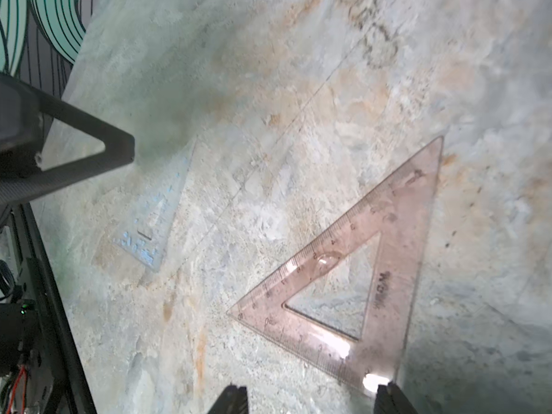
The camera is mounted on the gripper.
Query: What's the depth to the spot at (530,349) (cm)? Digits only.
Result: 7.4
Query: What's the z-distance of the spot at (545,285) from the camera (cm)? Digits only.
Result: 7.5
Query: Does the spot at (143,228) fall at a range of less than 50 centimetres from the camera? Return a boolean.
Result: True
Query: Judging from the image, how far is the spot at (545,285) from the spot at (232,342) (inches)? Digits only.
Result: 4.8
